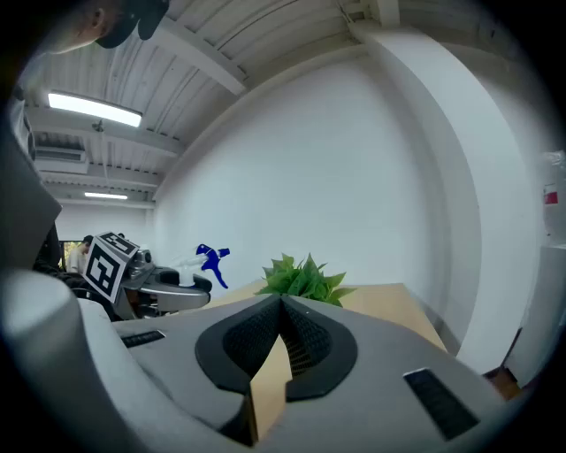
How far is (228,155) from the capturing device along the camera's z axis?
125.1 cm

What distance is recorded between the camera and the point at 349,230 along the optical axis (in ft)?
2.347

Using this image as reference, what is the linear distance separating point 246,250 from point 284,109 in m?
1.296

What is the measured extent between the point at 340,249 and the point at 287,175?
60.8 cm

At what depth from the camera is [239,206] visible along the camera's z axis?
1137 millimetres

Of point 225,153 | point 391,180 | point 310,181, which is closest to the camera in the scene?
point 391,180

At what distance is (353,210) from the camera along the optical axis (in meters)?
0.707

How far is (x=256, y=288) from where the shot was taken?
87.9 cm

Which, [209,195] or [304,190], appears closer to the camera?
[304,190]

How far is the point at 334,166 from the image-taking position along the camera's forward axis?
2.480 feet

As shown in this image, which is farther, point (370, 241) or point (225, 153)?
point (225, 153)

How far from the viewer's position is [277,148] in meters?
0.974

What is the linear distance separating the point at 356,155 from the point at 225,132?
1.444 meters

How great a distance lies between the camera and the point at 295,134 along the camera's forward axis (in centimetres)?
90.1

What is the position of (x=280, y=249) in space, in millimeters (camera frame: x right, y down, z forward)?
(-22, 173, 940)

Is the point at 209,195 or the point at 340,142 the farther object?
the point at 209,195

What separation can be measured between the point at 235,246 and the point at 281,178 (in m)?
0.713

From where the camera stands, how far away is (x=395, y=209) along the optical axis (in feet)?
1.923

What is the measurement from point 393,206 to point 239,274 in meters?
1.256

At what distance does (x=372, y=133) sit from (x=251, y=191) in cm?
96.3

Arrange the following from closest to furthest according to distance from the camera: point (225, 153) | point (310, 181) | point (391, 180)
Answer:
1. point (391, 180)
2. point (310, 181)
3. point (225, 153)

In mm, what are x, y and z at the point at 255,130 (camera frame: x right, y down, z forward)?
(-274, -899, 1104)

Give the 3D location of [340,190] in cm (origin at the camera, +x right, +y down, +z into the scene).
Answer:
(33.6, -20.2, 74.1)
